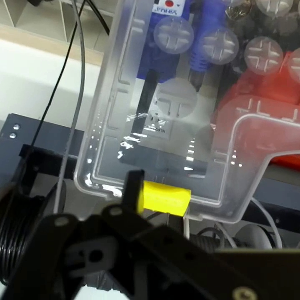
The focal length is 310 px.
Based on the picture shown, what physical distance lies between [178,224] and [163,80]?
0.188 metres

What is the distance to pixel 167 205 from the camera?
0.809 ft

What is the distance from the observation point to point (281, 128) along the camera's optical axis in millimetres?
258

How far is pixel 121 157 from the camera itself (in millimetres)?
255

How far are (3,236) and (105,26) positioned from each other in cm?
37.3

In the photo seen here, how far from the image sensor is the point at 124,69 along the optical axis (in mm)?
264

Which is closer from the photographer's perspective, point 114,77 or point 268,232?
point 114,77

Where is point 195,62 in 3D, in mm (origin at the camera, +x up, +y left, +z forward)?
(77, -40, 267)

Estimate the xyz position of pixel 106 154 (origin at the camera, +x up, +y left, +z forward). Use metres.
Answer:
(-0.004, 0.035, 0.253)

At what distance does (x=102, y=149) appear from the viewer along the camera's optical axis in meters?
0.252

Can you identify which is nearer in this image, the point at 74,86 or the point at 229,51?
the point at 229,51

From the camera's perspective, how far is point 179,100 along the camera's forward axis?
26.5 cm

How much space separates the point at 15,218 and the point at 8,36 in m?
0.432

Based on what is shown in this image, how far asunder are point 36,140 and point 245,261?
381 millimetres

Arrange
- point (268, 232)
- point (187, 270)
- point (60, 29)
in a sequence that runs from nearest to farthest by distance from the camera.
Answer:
point (187, 270) → point (268, 232) → point (60, 29)

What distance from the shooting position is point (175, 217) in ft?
1.256

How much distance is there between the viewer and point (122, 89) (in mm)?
262
